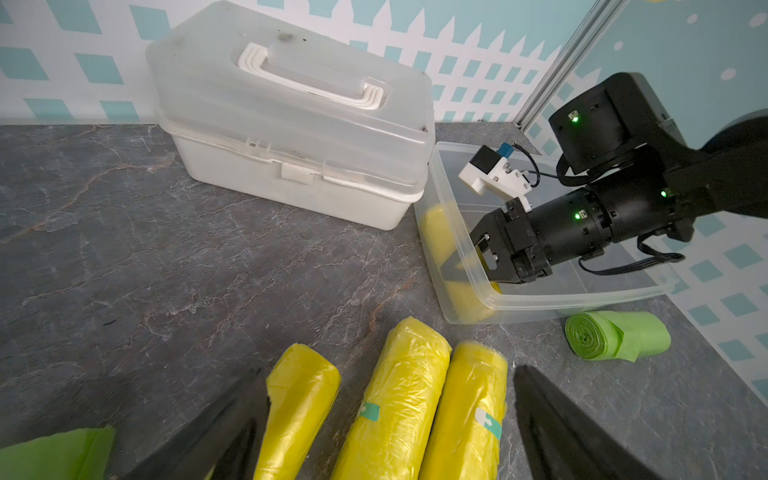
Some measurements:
Operator: what's the side-to-side gap from the fingers to the white case at (291, 125)
Round it.
Robot: 9 cm left
Operator: Forward gap along the tool axis between gripper tips and the white case at (291, 125)? Round it.
Robot: 20 cm
